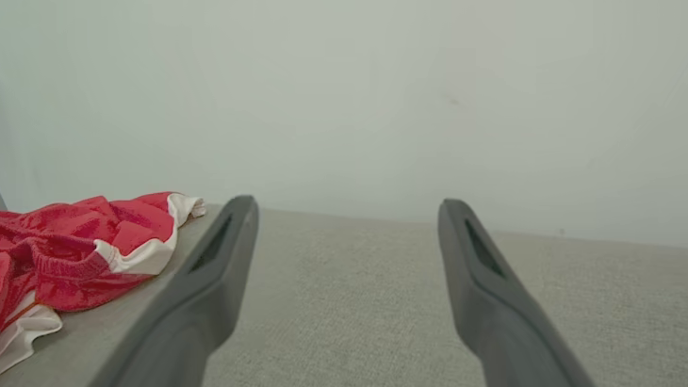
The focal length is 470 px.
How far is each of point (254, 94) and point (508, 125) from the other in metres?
0.38

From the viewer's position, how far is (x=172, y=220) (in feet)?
1.50

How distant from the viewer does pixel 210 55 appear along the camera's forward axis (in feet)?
2.39

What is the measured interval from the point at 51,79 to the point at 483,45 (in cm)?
87.7

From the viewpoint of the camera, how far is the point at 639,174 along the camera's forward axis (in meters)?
0.51

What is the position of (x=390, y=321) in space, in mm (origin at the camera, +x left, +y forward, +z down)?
(-30, 303, 83)

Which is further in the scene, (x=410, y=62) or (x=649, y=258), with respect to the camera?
(x=410, y=62)

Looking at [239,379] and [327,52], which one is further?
[327,52]

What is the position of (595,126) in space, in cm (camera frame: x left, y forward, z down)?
(-28.3, 51.1, -7.6)

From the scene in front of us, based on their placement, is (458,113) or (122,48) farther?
(122,48)

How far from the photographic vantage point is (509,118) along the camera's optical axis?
55.2cm

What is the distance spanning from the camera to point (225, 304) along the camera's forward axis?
0.284 feet

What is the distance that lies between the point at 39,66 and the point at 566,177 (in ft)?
3.34

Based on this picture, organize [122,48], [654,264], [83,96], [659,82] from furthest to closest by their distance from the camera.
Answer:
[83,96] > [122,48] > [659,82] > [654,264]

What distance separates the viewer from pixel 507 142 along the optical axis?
0.56 meters

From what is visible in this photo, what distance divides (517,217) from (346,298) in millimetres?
349

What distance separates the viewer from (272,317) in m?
0.33

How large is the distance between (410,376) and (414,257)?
13.0cm

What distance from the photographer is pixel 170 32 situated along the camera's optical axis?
750 millimetres

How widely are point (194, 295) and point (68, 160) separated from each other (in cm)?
112.8

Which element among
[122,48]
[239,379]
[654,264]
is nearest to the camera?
[239,379]

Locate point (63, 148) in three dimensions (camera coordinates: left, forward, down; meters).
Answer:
(0.623, 1.032, -0.101)

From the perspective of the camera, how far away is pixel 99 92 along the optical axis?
89.7 centimetres
